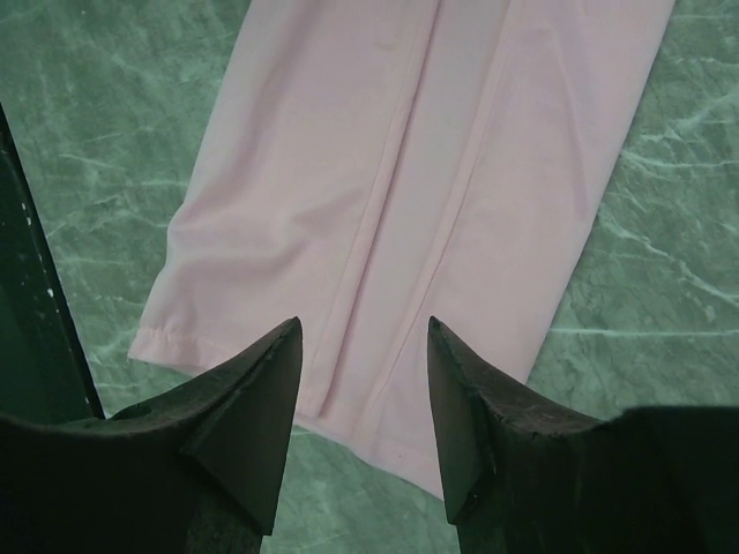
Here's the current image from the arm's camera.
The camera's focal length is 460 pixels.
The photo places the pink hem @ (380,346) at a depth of 0.284 metres.
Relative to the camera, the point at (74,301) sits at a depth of 0.311 metres.
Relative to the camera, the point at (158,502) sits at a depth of 0.058 metres.
